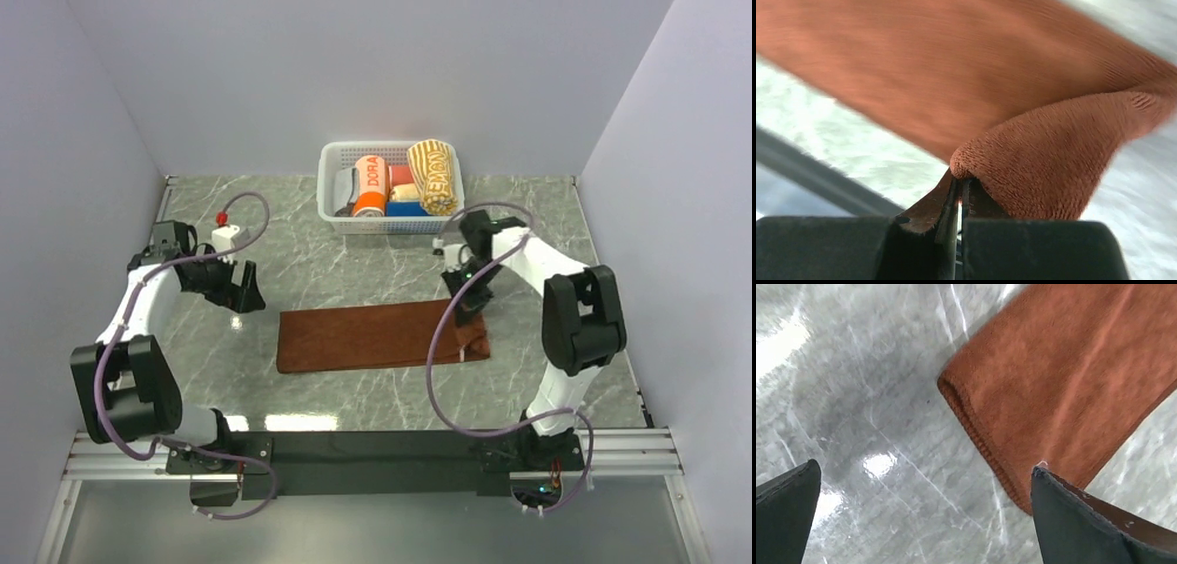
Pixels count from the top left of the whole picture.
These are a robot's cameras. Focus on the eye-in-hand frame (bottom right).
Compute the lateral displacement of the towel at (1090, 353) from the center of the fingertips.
4.6 inches right
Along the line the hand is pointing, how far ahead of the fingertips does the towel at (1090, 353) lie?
approx. 5.3 inches
